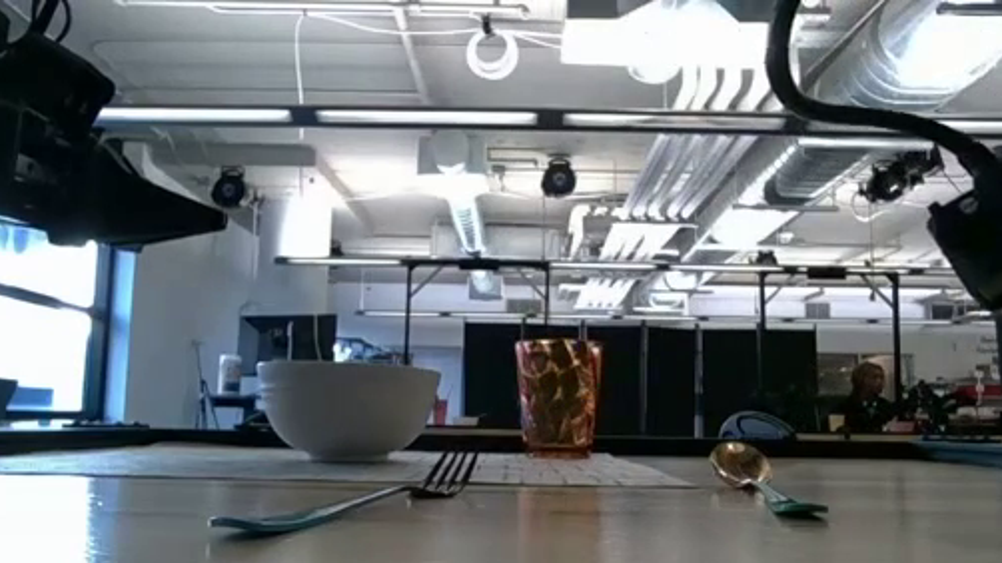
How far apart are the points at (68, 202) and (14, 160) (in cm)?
5.1
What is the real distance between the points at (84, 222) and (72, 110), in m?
0.081
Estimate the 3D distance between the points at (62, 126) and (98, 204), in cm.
6.1
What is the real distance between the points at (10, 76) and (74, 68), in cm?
3.4
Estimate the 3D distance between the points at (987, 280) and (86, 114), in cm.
50.1
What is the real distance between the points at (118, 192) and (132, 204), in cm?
1.0
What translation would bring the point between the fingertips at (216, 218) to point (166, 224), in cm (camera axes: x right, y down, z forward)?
-2.3, 0.7, -1.7
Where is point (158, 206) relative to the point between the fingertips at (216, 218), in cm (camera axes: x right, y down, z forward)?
-2.6, -0.3, -2.0
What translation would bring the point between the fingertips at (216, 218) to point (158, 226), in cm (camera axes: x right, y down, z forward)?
-2.7, 0.9, -1.9
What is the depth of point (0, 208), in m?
0.318
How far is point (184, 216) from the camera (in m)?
0.407
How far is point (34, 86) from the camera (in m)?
0.377
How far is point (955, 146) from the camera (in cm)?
21.8
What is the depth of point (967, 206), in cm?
22.9
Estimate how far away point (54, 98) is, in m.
0.384
